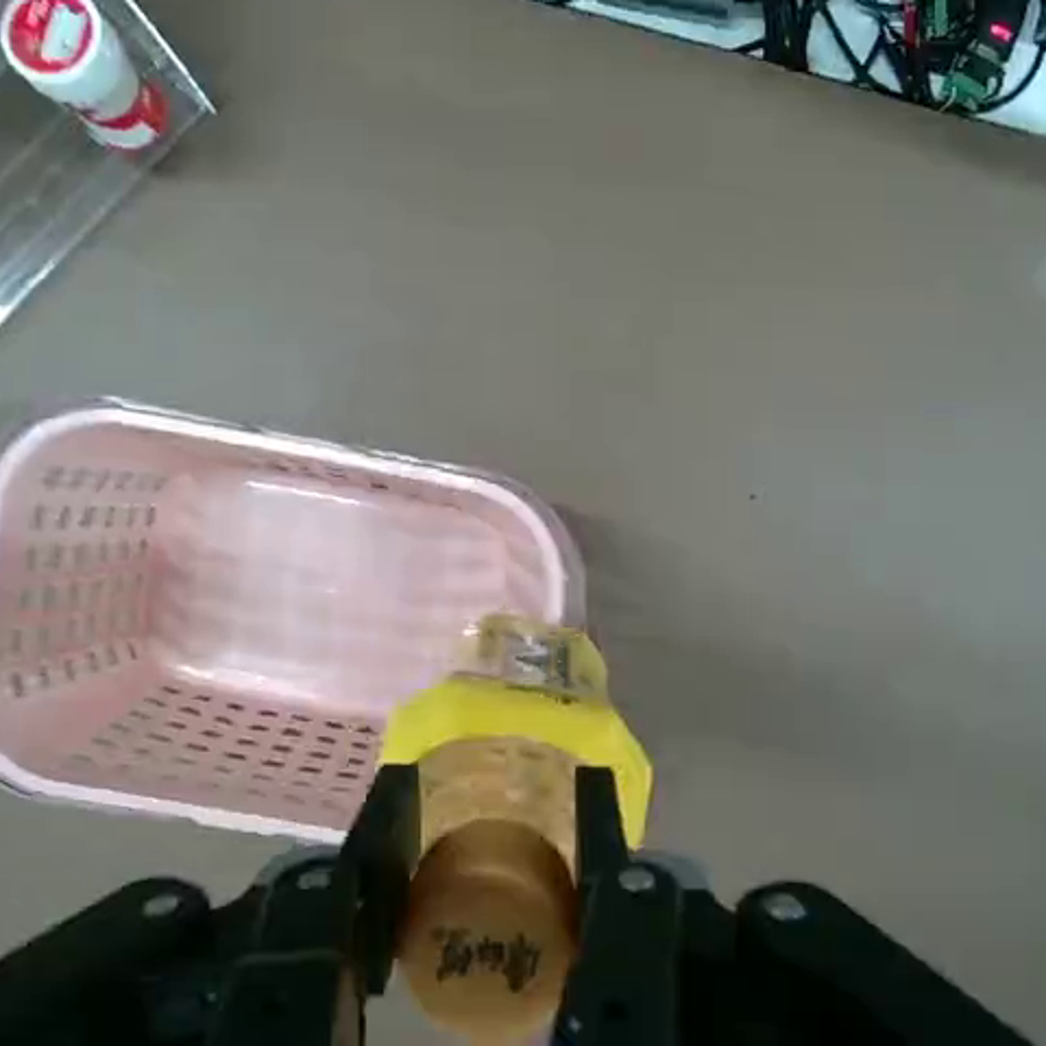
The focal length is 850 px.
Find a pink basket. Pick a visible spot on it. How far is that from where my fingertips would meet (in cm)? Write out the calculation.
Where the fingertips would meet: pixel (499, 809), depth ≈ 15.6 cm
Pink basket: pixel (199, 611), depth ≈ 57.4 cm
Ahead = object depth − fingertip depth = 57.4 − 15.6 = 41.8 cm
Right of the fingertips ≈ -22.6 cm
Down from the fingertips ≈ 0.1 cm
Total distance = √(ahead² + right² + down²) = √(41.8² + (-22.6)² + 0.1²) = 47.5 cm
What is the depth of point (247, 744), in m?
0.51
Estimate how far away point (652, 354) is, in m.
0.59
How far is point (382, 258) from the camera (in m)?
0.58
